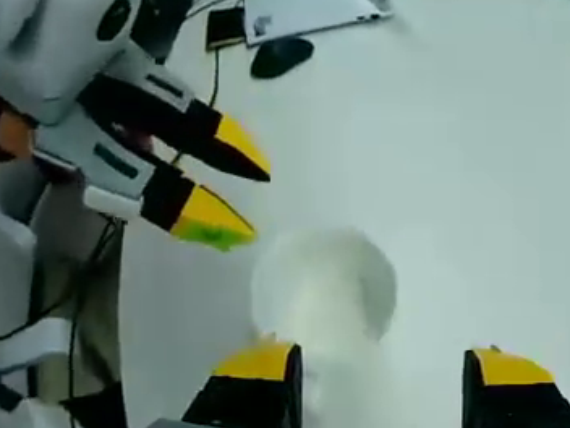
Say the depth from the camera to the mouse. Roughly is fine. 448 millimetres
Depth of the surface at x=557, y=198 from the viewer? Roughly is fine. 259 millimetres
